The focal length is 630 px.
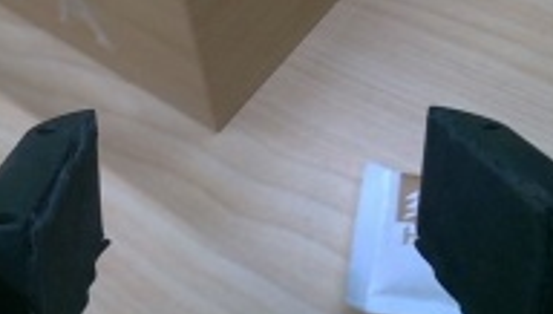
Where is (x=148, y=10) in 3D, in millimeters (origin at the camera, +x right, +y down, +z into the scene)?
(-41, -46, 192)

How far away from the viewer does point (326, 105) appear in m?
0.238

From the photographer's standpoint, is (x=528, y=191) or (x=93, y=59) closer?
(x=528, y=191)

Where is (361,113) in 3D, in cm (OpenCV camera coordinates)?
(3.1, -1.6, 23.5)

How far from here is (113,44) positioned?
0.755ft

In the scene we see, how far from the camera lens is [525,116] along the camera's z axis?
231 mm

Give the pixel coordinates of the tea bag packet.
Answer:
(390, 252)

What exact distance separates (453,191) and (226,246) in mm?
124

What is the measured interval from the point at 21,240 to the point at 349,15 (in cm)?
21.4

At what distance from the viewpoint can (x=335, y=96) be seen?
240 millimetres

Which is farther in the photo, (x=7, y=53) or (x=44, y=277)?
(x=7, y=53)

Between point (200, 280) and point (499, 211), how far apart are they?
0.443 feet

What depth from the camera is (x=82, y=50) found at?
0.257 metres

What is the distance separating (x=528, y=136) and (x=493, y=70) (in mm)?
30

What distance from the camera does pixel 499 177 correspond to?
8.4 cm

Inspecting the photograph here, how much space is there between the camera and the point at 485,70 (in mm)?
242

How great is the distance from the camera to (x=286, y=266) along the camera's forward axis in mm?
206

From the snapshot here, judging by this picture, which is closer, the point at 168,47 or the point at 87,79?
the point at 168,47
